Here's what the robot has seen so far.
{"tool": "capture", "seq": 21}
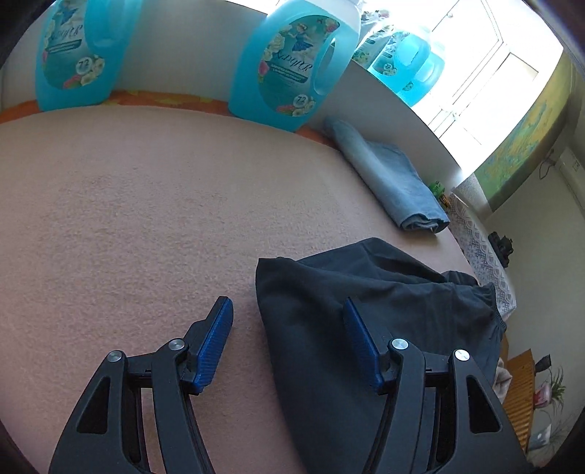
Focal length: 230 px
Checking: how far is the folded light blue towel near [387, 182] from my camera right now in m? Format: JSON {"answer_m": 0.342}
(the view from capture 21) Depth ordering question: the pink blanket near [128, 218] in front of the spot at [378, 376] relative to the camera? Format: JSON {"answer": false}
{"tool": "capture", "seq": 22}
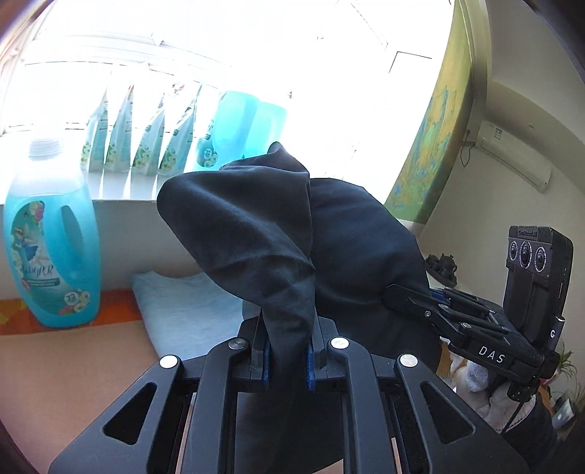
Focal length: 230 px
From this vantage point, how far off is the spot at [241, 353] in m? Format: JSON {"answer_m": 0.073}
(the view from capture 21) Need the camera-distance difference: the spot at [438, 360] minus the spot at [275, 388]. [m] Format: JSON {"answer_m": -0.049}
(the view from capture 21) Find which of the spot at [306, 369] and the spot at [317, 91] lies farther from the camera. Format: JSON {"answer": "spot at [317, 91]"}
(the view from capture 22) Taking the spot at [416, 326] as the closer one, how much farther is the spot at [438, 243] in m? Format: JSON {"answer_m": 1.658}
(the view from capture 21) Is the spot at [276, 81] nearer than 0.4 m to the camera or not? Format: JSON {"answer": true}
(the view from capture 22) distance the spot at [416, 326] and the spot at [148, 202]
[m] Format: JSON {"answer_m": 0.384}
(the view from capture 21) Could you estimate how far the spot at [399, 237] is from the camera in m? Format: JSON {"answer_m": 0.317}
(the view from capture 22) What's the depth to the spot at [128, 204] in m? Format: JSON {"answer_m": 0.279}
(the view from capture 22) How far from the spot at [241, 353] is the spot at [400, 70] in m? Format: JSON {"answer_m": 0.943}
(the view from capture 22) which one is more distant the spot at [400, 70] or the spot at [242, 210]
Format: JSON {"answer": "spot at [400, 70]"}
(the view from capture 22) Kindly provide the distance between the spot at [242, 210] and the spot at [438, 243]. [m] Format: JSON {"answer_m": 2.242}
